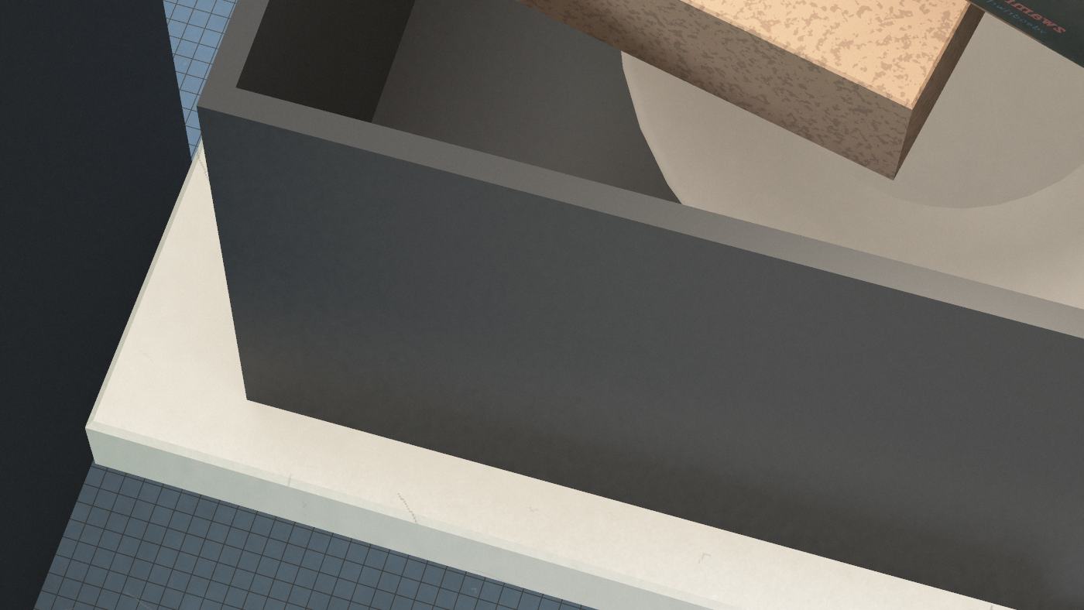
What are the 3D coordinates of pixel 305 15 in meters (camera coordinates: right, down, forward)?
(-0.061, -0.074, 0.802)

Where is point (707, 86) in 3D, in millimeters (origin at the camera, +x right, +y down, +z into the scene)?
(43, -56, 806)

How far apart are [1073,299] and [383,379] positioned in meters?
0.191

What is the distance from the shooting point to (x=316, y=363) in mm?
858

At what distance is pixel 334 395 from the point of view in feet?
2.868

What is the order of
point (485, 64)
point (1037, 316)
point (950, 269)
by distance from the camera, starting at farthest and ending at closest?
point (485, 64)
point (950, 269)
point (1037, 316)

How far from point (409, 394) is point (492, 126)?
0.110m

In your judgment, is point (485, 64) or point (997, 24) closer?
point (997, 24)

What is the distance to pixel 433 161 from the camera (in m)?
0.737

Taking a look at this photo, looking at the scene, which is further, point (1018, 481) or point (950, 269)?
point (950, 269)

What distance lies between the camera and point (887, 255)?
0.867 m

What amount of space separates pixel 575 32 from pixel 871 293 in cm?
24.2

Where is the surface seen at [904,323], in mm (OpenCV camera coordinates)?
(86, 4, 738)

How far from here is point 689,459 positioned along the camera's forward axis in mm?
844

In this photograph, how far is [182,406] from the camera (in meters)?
0.894

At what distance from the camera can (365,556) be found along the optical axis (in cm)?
188.9

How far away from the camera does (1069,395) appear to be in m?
0.747

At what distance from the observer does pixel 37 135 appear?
63.49 inches

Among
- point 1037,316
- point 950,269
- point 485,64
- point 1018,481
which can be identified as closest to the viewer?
point 1037,316

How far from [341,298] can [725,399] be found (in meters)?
0.104

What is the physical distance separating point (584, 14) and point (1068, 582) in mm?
203

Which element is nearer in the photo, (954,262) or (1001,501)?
(1001,501)

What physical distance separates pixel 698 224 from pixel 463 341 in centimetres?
10.8
